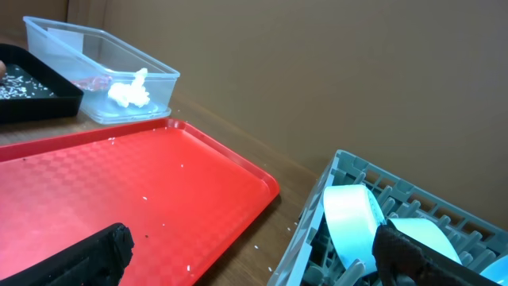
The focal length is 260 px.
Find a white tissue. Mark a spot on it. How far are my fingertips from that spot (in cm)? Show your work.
Where the fingertips would meet: at (250, 237), depth: about 9.5 cm
White tissue: at (125, 94), depth: about 49.6 cm
Forward = object depth - fingertip depth = 49.6 - 9.5 = 40.1 cm
Right of the fingertips: about -24.3 cm
Down from the fingertips: about -12.8 cm
Straight-line distance = sqrt(forward^2 + right^2 + down^2) = sqrt(40.1^2 + (-24.3)^2 + (-12.8)^2) = 48.6 cm
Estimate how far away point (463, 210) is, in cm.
48.9
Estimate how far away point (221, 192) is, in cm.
43.0
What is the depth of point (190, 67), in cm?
75.4
